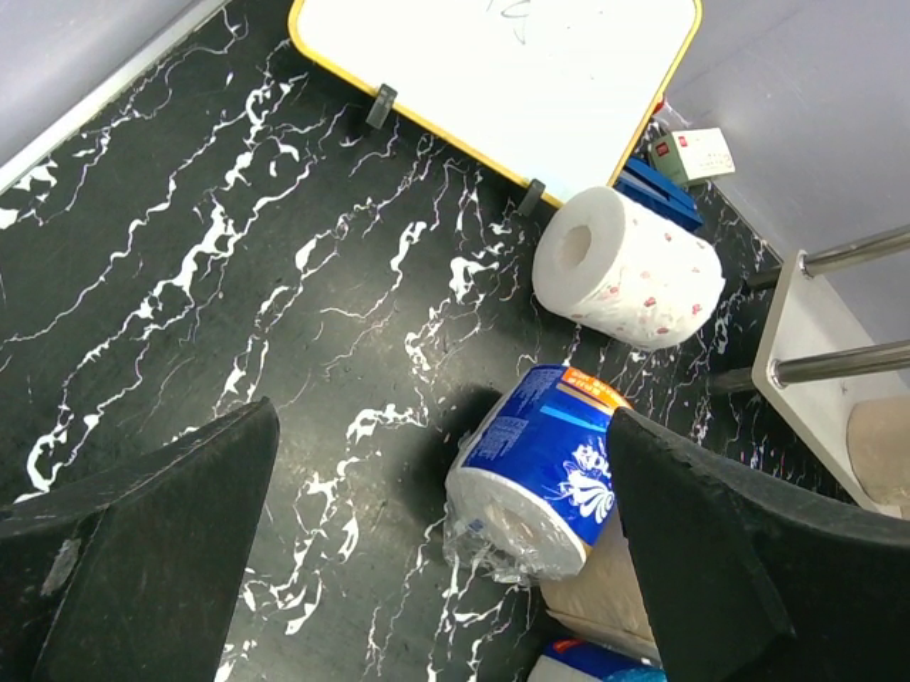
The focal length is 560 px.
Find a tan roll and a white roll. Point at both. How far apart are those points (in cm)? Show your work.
Tan roll: at (879, 422), depth ~ 58.0 cm
White roll: at (620, 270), depth ~ 41.1 cm
Offset in the image plane ~ 35.6 cm
Depth offset = 58.0 - 41.1 = 16.9 cm
Distance = sqrt(offset in the image plane**2 + depth offset**2) = sqrt(35.6**2 + 16.9**2) = 39.4 cm
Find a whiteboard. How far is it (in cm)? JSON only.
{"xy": [545, 88], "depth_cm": 45.1}
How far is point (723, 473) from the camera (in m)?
0.094
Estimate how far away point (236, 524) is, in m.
0.122
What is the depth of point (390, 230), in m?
0.427
